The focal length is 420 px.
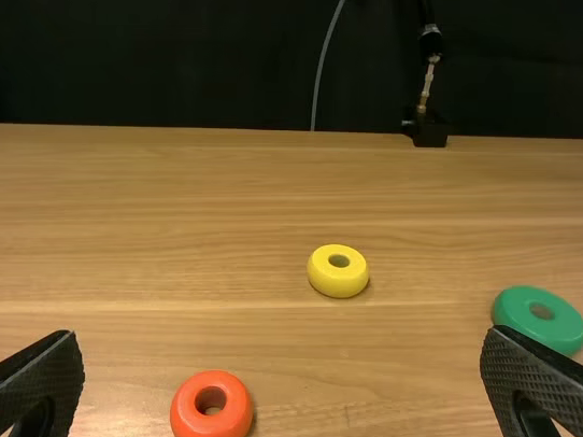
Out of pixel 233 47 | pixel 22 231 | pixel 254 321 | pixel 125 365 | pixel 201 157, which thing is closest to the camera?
pixel 125 365

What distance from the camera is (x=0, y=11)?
0.571 metres

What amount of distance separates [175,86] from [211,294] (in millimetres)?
454

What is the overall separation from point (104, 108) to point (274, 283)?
49.7 cm

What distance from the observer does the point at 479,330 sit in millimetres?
307

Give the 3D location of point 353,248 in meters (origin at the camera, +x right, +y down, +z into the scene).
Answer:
(0.055, 0.026, 0.379)

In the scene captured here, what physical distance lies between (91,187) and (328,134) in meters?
0.330

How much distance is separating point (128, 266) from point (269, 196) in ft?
0.546

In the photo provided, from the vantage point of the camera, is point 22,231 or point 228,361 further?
point 22,231

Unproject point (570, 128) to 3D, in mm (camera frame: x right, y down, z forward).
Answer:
(513, -166, 781)

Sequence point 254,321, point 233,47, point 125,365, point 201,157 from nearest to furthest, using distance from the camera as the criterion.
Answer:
point 125,365 → point 254,321 → point 201,157 → point 233,47

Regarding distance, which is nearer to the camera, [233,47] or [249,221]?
[249,221]

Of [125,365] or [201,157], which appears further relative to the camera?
[201,157]

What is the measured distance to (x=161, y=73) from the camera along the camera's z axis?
25.43 inches

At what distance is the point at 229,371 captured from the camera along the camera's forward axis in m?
0.260

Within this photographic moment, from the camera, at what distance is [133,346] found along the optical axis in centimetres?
27.0

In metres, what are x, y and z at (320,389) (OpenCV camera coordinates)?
(0.017, 0.102, 0.256)

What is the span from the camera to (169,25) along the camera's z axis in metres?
0.608

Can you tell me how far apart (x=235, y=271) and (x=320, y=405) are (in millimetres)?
128

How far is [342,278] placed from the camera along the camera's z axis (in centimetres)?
31.5

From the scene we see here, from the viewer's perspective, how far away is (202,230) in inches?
15.09

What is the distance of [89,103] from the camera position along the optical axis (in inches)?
25.82

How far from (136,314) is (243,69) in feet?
1.564
